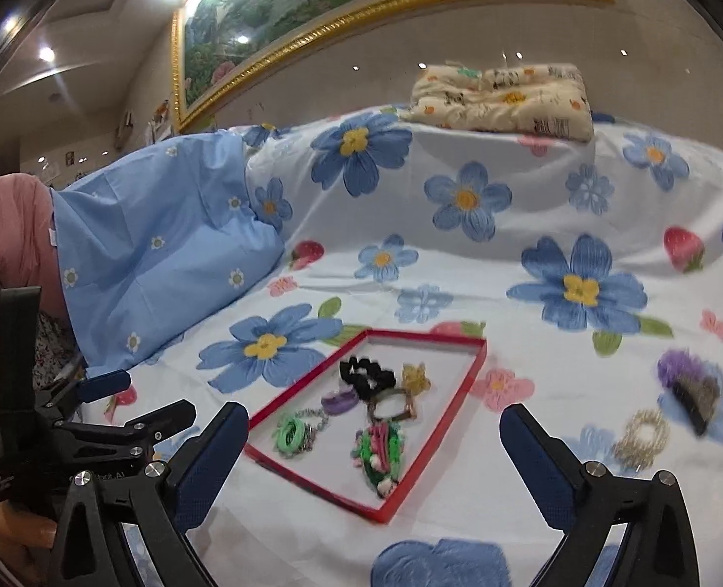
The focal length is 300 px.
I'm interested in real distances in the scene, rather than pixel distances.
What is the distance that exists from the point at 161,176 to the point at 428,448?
0.98 meters

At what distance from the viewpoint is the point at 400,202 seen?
0.65m

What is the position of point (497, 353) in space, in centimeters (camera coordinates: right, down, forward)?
(18.9, 8.2, 38.6)

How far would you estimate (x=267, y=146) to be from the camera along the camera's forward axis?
883mm

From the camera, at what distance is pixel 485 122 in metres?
0.54

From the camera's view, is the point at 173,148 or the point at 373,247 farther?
the point at 173,148

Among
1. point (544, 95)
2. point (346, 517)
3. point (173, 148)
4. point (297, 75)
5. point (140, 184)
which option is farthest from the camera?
point (297, 75)

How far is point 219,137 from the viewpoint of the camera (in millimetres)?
934

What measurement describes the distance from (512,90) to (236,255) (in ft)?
2.64

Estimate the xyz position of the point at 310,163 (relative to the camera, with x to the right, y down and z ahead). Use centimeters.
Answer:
(-13.5, -34.1, 73.6)

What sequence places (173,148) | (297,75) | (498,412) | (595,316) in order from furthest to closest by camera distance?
(297,75)
(173,148)
(595,316)
(498,412)

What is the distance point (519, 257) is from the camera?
0.55 meters

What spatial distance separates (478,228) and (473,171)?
0.12m

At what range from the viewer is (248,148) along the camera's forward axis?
92.5 centimetres

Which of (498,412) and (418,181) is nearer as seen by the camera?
(498,412)

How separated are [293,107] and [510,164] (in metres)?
0.84

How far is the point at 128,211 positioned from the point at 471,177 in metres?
0.88

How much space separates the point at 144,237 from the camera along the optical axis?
692 millimetres

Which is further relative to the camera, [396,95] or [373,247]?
[396,95]

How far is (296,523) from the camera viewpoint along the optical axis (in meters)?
0.18

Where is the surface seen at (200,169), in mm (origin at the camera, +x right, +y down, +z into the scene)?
(-532, -420, 843)

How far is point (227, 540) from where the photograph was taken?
16.1cm

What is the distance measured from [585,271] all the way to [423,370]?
1.344 ft
